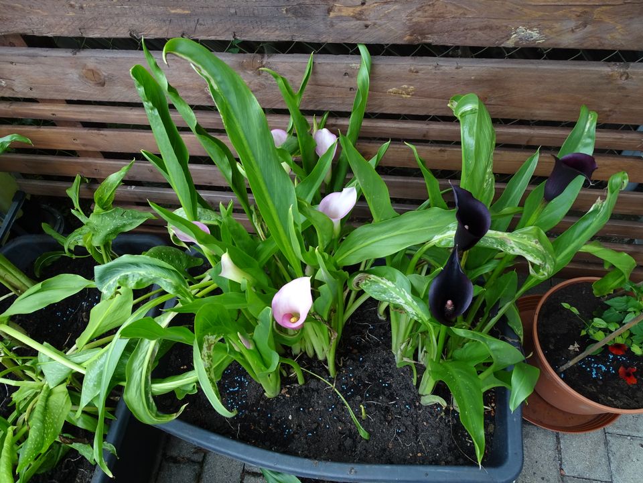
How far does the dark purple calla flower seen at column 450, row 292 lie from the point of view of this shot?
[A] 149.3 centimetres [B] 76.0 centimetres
[B]
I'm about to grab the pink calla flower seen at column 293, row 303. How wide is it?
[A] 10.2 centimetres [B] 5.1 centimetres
[B]
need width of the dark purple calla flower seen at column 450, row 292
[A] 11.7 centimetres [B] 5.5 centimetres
[B]
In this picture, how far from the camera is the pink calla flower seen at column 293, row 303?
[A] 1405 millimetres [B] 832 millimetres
[B]
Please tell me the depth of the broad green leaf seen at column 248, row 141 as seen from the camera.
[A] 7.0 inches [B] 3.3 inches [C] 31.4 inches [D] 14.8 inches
[C]
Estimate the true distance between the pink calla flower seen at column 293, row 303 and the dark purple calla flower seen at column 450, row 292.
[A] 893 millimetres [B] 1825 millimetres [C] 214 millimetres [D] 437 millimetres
[C]
